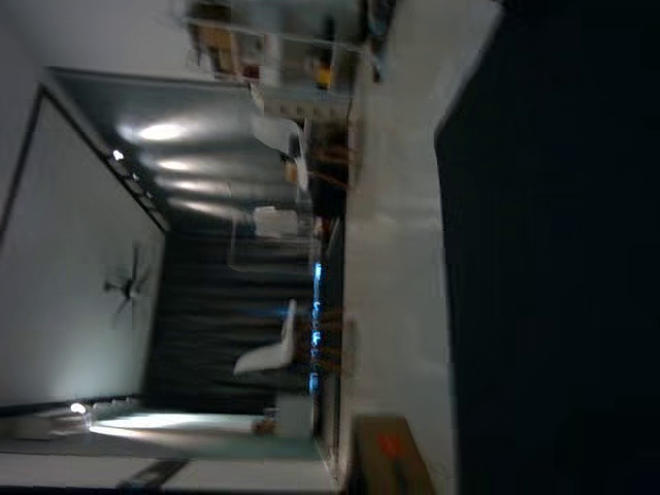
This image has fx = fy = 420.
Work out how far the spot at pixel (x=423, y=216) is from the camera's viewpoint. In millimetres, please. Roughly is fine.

315

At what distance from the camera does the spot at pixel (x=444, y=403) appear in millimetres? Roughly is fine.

187

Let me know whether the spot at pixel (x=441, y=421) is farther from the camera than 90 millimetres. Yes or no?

Yes.

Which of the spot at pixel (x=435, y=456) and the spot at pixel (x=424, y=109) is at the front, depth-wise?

spot at pixel (x=435, y=456)

